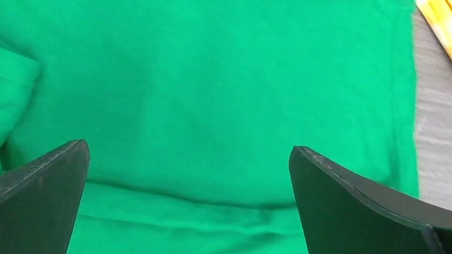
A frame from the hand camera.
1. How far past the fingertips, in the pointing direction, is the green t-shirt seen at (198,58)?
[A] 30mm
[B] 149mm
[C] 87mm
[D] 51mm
[B] 149mm
